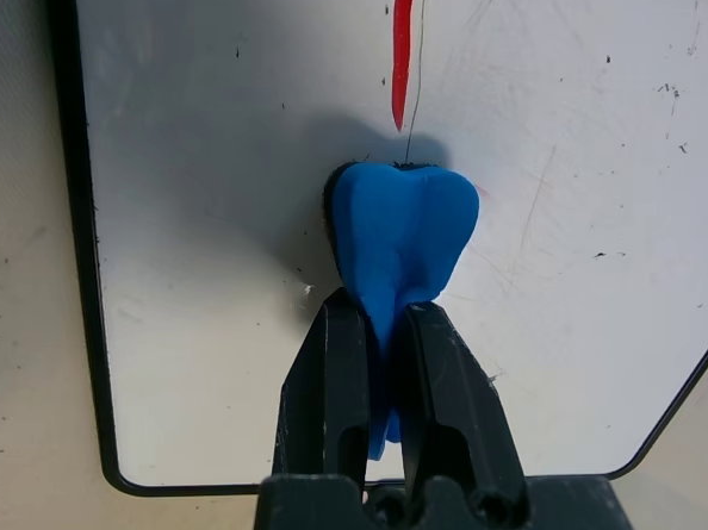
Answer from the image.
Given the eraser @ column 401, row 231 and pixel column 608, row 334, the farther one from the lens is pixel column 608, row 334.
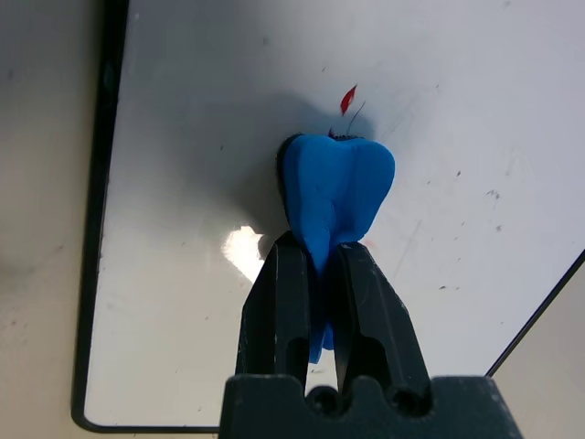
Given the blue eraser @ column 336, row 187 and pixel column 439, row 217, the farther one from the lens is pixel column 439, row 217.
